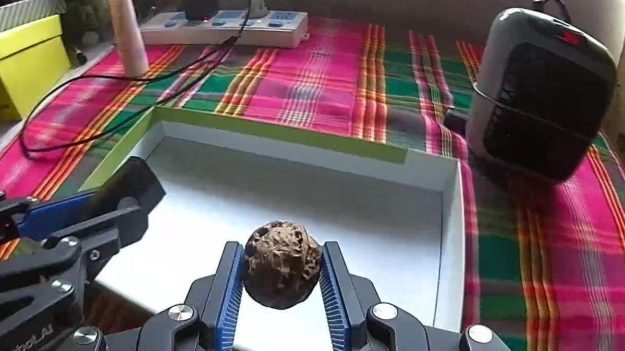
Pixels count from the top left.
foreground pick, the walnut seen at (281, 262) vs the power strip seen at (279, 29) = walnut
